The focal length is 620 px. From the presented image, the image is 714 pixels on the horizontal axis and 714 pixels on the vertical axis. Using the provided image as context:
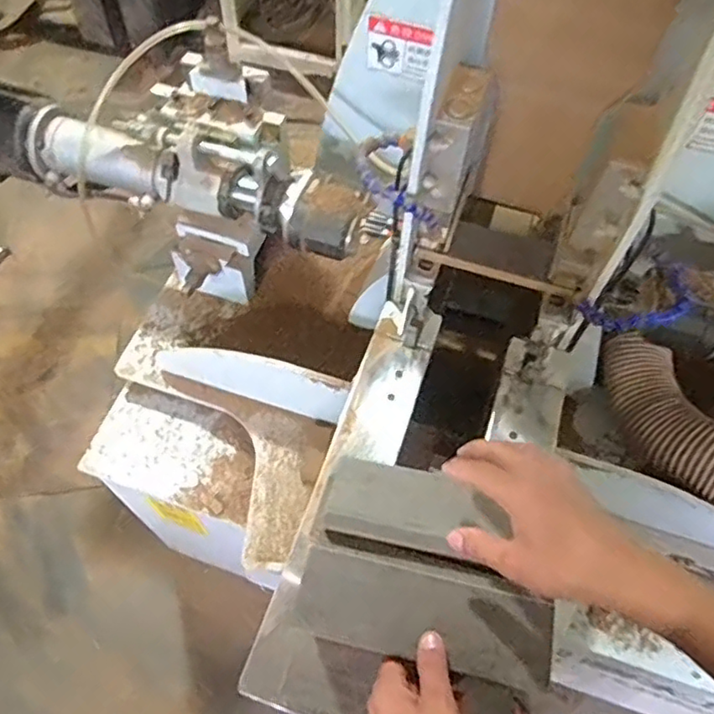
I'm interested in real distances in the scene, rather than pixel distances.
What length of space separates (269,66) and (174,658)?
67.37 inches

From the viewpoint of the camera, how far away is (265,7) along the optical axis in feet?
6.837

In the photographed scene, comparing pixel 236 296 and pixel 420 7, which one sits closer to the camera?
pixel 420 7

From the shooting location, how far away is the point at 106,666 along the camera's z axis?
132.1 cm

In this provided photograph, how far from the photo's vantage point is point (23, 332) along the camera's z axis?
1.652m

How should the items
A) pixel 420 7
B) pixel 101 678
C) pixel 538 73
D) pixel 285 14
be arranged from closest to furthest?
pixel 538 73, pixel 420 7, pixel 101 678, pixel 285 14

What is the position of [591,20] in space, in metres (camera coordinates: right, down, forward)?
(0.234, -0.337, 0.626)

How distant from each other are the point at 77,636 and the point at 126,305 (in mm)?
855

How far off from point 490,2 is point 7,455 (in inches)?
56.38

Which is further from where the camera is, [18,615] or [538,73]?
[18,615]

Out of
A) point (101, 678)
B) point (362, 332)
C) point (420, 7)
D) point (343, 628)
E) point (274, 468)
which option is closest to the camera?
point (343, 628)

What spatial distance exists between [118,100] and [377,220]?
1608 millimetres

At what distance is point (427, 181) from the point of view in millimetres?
691

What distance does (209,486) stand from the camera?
939 millimetres

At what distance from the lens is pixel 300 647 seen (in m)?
0.573

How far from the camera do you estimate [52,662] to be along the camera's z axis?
131.1 cm

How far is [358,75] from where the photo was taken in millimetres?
869

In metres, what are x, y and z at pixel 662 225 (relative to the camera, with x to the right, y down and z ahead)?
(0.442, -0.190, 0.902)

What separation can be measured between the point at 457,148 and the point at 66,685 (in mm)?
1334

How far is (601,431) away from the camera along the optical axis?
944 mm

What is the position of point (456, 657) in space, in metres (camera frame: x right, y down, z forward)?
(0.077, 0.233, 0.478)

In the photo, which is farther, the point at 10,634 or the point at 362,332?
the point at 10,634

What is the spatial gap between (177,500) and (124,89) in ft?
5.358
